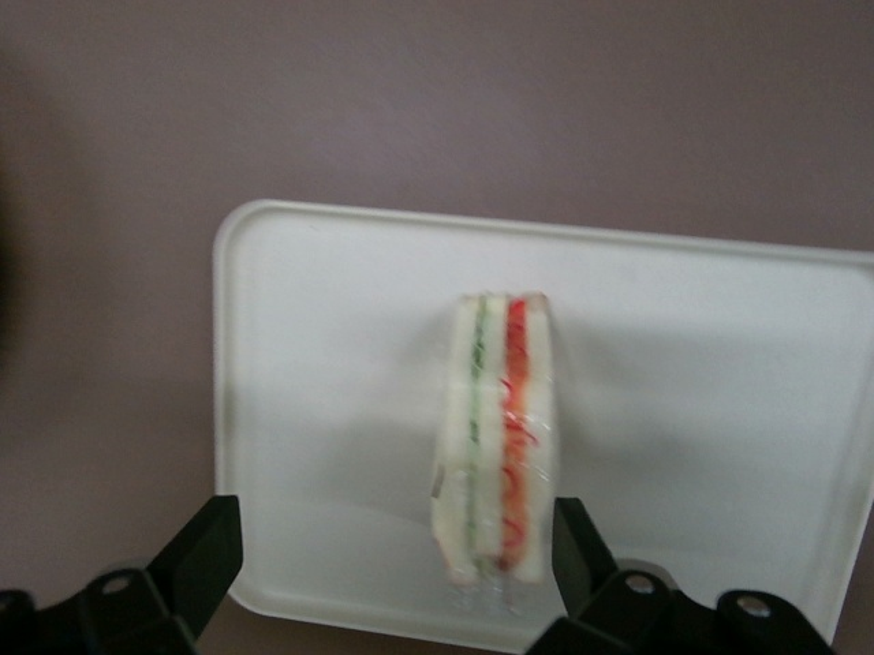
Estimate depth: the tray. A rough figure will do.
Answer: 32 cm
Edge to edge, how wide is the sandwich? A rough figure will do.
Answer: 6 cm
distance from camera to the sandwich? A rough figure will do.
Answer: 24 cm
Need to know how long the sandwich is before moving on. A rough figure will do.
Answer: 14 cm
